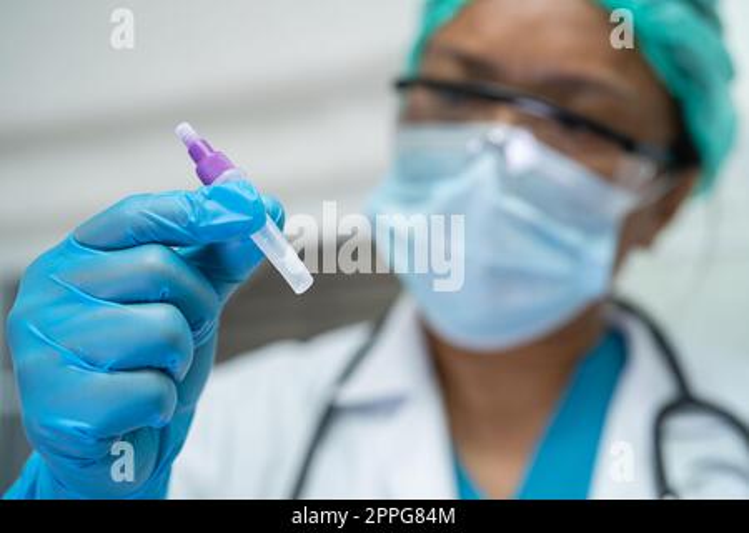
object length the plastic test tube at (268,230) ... 0.070 metres
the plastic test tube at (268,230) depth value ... 0.422 metres
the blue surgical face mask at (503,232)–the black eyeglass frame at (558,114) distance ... 0.060 metres
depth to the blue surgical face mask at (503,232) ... 0.569 metres
